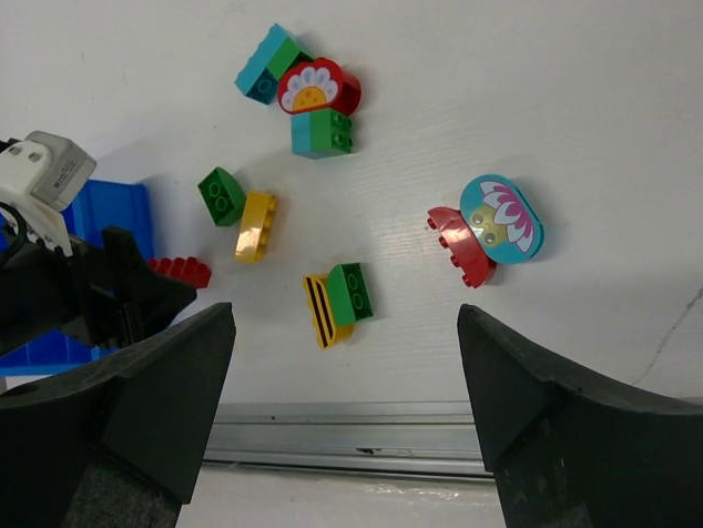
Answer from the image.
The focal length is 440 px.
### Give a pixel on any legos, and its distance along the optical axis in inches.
(x=253, y=224), 15.1 inches

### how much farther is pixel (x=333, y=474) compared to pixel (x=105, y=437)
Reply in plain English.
Relative to pixel (x=105, y=437), pixel (x=333, y=474) is further back by 12.5 inches.

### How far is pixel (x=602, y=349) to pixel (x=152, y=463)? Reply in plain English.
Straight-line distance, pixel (x=602, y=349) to pixel (x=152, y=463): 11.2 inches.

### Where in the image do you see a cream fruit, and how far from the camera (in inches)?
This photo doesn't show any cream fruit.

